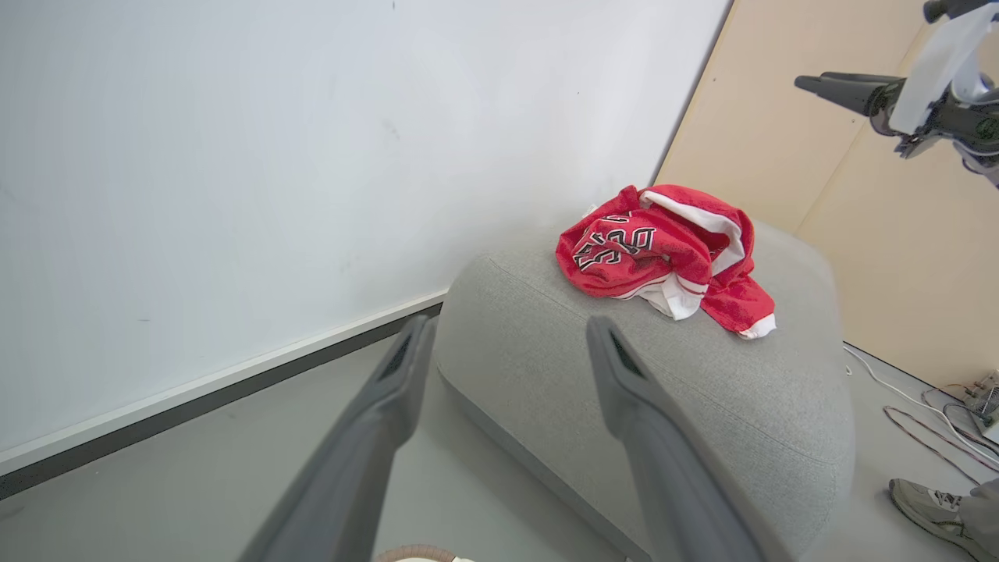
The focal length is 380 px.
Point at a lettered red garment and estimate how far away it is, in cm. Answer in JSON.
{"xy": [657, 248], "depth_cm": 45.8}
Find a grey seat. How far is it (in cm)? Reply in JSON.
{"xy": [761, 393], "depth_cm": 41.9}
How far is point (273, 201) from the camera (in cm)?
51.6
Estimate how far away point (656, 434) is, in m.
0.071
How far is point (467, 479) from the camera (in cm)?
61.8
